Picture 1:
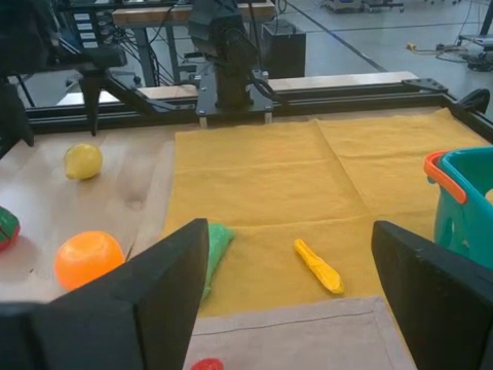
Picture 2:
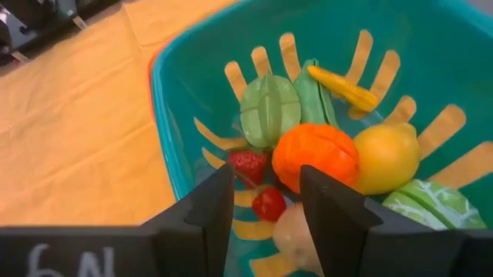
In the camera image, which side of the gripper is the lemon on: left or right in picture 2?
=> right
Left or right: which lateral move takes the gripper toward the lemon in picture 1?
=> left
